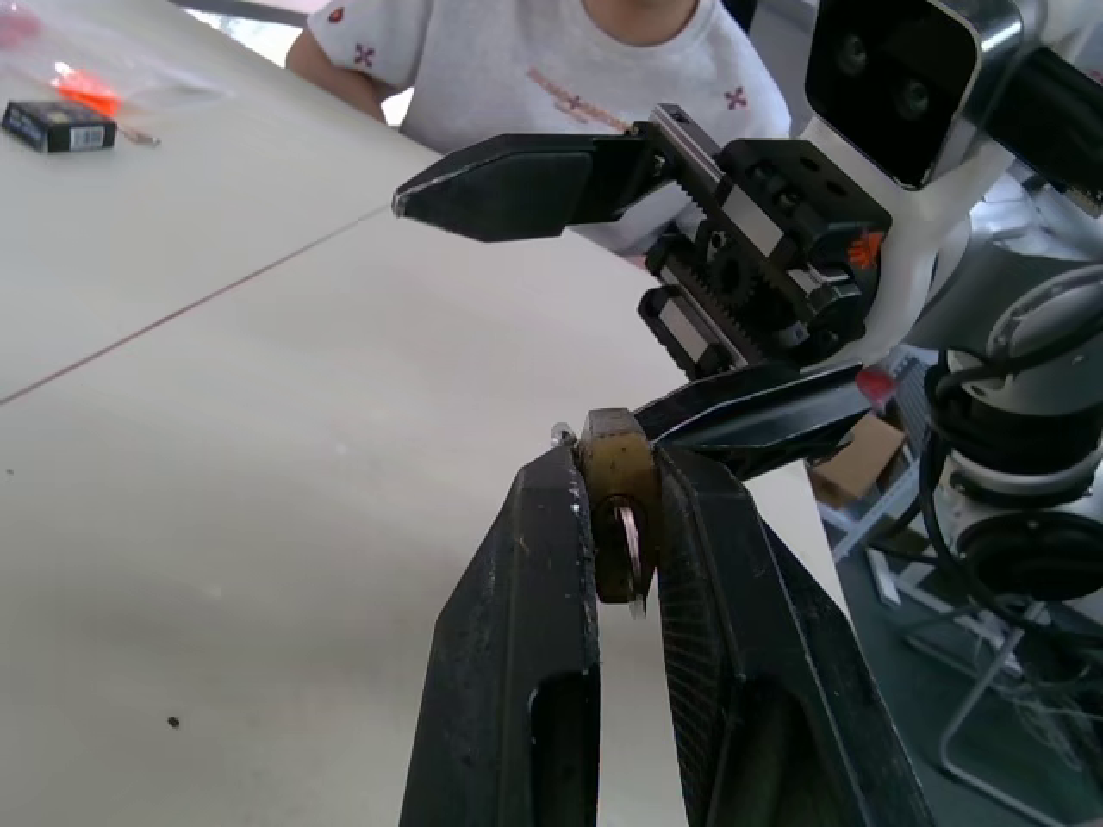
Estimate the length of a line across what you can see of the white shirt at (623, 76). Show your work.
Actual size ≈ 42.9 cm
Edge pixels: (371, 76), (769, 76)
Size in pixels = 769 - 371 = 398 px
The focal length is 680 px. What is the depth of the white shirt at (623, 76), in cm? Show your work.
Depth = focal length × actual size / size in pixels = 680 × 42.9 / 398 = 73.3 cm
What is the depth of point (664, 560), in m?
0.08
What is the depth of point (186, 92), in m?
0.51
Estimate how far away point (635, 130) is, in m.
0.18
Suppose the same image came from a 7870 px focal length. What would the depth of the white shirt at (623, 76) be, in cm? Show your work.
Depth = focal length × actual size / size in pixels = 7870 × 42.9 / 398 = 848.3 cm
